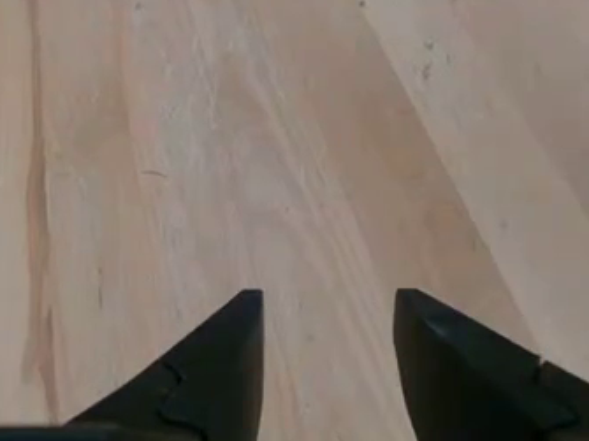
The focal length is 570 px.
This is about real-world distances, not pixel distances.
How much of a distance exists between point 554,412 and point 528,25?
0.954 ft

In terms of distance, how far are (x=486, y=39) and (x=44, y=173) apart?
0.241m

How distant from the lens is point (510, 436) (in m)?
0.065

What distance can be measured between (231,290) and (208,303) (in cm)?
1.1

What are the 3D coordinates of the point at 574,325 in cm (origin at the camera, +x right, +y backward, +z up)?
(10.8, -22.4, -4.1)

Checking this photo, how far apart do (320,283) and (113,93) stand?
16.1 cm

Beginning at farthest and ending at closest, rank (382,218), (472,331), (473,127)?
(473,127)
(382,218)
(472,331)

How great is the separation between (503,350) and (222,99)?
0.244 metres

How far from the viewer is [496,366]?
7.4cm

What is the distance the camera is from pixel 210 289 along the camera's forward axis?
0.245 m

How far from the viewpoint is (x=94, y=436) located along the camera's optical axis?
0.114 ft

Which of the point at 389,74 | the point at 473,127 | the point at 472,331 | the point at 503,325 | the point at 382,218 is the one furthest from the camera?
the point at 389,74

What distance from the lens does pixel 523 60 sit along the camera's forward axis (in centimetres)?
29.4

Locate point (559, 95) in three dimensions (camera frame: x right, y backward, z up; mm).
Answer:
(129, -281, 61)

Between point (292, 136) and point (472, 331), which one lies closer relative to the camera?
point (472, 331)

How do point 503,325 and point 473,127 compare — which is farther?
point 473,127

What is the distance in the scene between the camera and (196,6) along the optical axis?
33.8 cm

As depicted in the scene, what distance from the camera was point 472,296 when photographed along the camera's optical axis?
23.3 centimetres

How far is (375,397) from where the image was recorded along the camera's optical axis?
0.217 m

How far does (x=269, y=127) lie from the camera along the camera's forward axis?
0.940 ft

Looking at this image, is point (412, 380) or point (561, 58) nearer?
point (412, 380)

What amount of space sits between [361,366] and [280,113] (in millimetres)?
135

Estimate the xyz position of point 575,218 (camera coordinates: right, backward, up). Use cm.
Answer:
(12.0, -24.7, 0.1)
